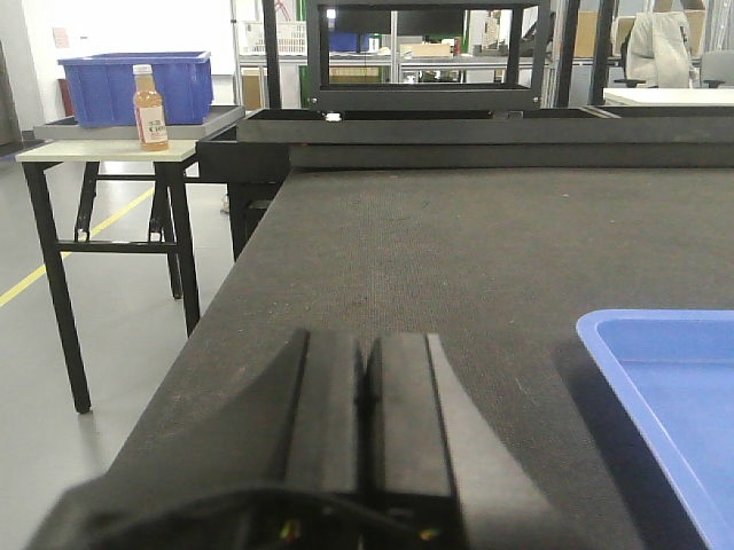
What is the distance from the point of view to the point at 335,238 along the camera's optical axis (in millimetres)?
663

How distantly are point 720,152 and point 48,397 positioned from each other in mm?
1733

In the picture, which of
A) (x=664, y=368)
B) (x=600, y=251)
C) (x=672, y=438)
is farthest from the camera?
(x=600, y=251)

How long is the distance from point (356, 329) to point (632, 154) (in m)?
0.737

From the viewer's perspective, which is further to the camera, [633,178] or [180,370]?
[633,178]

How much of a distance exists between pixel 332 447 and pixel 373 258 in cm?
52.3

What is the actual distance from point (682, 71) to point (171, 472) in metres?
3.365

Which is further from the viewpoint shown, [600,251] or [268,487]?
[600,251]

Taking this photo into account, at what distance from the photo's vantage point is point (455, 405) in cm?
9.1

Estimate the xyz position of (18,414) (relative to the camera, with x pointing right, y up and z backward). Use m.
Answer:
(-0.928, -0.458, -1.589)

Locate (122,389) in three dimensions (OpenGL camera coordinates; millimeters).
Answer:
(-670, -405, -1656)

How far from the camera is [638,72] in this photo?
2953 millimetres

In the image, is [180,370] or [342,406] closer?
[342,406]

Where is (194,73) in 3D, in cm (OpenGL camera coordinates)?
(-38.2, 42.4, -137.4)

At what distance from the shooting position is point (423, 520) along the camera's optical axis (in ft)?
0.237

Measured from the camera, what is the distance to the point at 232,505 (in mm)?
62

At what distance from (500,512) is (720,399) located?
0.366m

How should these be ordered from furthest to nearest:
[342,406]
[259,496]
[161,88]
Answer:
[161,88]
[342,406]
[259,496]

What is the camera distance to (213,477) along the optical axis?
6.7cm

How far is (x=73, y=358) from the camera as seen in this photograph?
150.0 cm

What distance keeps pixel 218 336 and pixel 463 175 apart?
59.0 cm

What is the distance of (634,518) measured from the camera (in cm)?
27.1

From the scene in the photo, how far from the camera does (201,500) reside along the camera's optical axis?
6.2 cm
